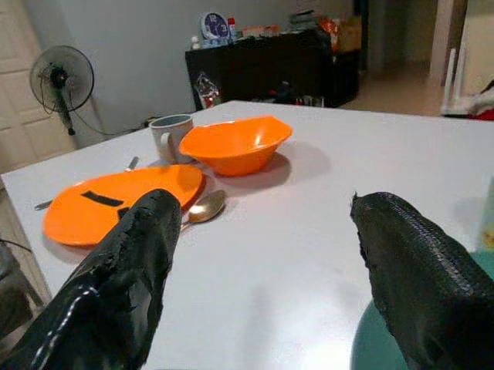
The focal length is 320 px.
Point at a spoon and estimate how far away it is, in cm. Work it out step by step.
Location: (210, 206)
Edges: (196, 202), (208, 220)
Size in pixels = √((208 - 196)² + (220 - 202)²) = 22 px
Actual size ≈ 2.7 cm
Distance from the camera = focal length × actual size / size in pixels = 320 × 2.7 / 22 = 39.3 cm
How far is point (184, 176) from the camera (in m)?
0.50
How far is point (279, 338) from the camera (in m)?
0.23
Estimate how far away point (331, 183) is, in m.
0.43
